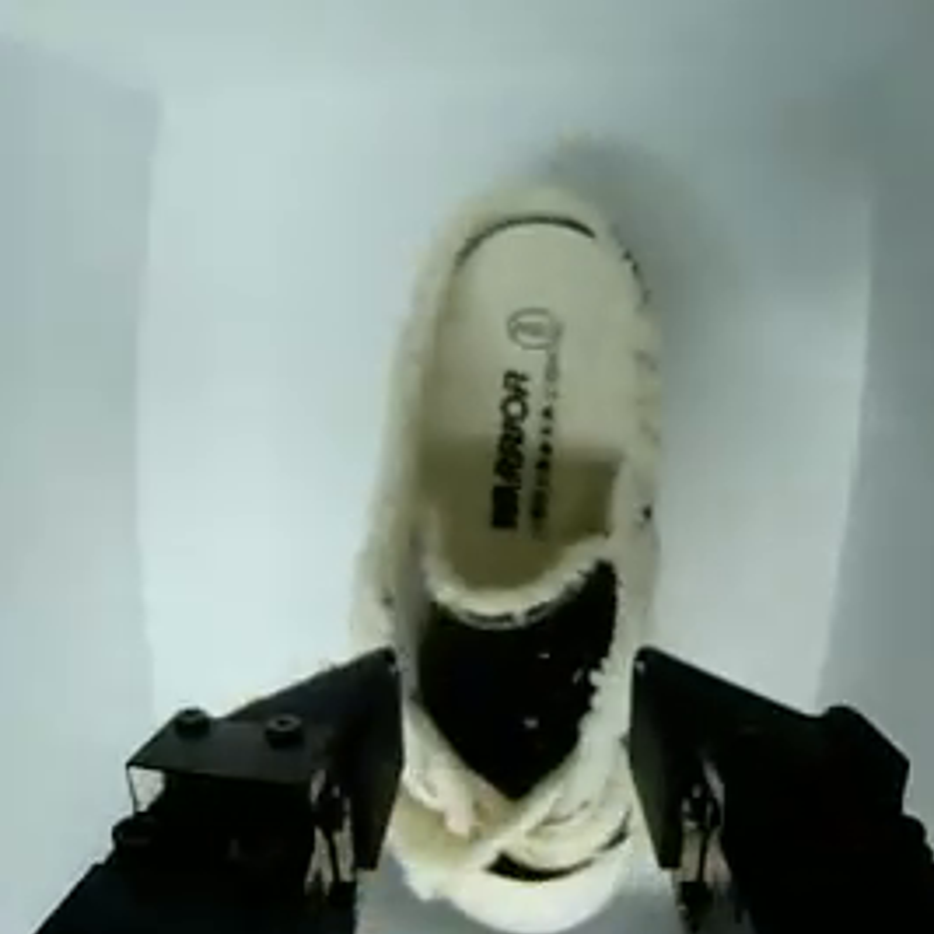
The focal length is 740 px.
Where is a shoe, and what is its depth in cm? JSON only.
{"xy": [512, 533], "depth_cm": 23.9}
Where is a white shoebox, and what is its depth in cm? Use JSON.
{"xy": [753, 26], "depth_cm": 19.5}
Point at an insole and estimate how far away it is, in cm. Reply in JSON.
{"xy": [536, 386], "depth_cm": 22.9}
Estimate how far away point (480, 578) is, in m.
0.238
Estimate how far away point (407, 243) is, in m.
0.264
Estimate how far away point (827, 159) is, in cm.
23.0
